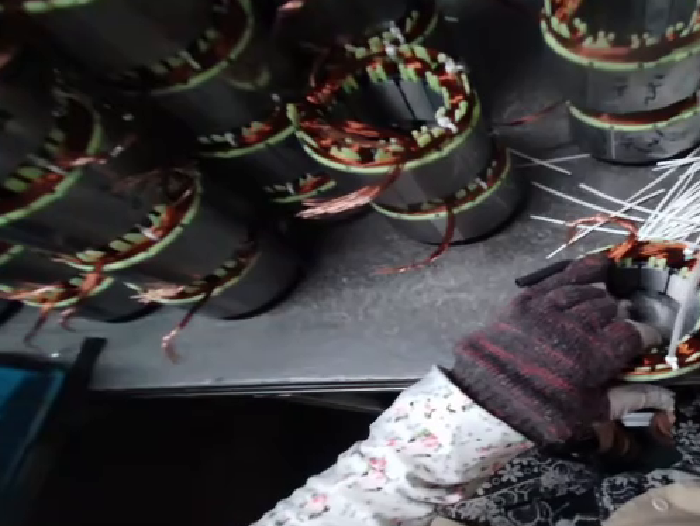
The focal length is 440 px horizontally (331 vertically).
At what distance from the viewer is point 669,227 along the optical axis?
291 millimetres

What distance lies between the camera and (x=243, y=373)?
40.4 centimetres

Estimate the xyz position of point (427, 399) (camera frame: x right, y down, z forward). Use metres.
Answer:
(0.032, 0.086, 0.212)

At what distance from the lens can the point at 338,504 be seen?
213 millimetres

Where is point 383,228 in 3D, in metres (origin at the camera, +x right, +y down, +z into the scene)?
(0.030, -0.040, 0.431)

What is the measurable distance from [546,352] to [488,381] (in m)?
0.04

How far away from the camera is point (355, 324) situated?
0.38 m

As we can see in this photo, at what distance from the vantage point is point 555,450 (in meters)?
0.44

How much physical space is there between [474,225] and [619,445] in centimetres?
59.7

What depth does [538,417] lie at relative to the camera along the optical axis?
7.17 inches

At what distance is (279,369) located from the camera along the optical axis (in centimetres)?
38.9

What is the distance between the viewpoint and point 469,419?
192 mm

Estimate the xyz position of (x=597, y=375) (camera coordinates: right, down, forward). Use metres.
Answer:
(0.109, 0.064, 0.180)

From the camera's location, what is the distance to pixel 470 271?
0.36 metres
